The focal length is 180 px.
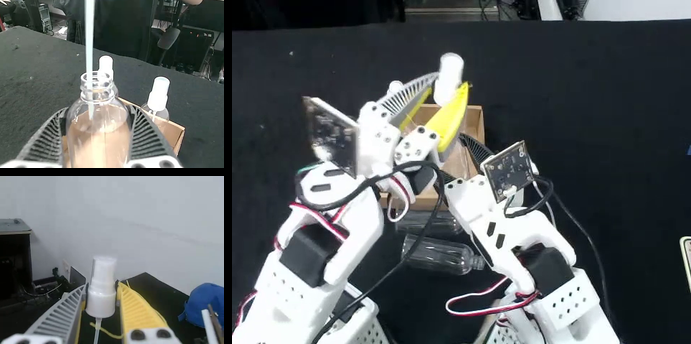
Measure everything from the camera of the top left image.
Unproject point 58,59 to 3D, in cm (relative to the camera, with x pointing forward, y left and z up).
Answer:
(44.7, 13.7, 6.3)

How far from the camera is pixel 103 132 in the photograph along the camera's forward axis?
109 millimetres

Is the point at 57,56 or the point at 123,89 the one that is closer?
the point at 123,89

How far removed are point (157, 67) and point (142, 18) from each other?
1.027 ft

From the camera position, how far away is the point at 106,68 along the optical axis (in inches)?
8.86

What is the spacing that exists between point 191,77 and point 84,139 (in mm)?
367

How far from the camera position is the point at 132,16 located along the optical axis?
664mm

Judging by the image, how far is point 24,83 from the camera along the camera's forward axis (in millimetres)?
377

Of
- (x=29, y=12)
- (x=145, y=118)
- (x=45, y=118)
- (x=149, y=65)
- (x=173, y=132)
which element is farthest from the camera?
(x=29, y=12)

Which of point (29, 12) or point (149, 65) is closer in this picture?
point (149, 65)

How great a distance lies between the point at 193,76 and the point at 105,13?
16.30 inches

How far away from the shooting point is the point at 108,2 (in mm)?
640

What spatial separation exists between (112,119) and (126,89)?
26.4 centimetres

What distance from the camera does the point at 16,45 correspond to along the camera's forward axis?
1.627 ft

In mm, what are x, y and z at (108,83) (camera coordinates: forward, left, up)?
(108, 3, 0)

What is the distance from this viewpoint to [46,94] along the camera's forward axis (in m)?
0.356

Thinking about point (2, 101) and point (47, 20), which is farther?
point (47, 20)

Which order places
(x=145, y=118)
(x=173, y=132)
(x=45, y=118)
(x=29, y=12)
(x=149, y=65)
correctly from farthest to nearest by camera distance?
(x=29, y=12) → (x=149, y=65) → (x=45, y=118) → (x=173, y=132) → (x=145, y=118)

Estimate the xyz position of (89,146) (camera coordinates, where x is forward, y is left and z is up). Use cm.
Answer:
(11.1, 1.4, -3.9)

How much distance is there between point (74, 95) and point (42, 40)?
10.27 inches

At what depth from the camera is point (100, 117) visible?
11.0 cm

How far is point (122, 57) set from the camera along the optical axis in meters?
0.463

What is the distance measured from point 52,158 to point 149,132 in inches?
2.05
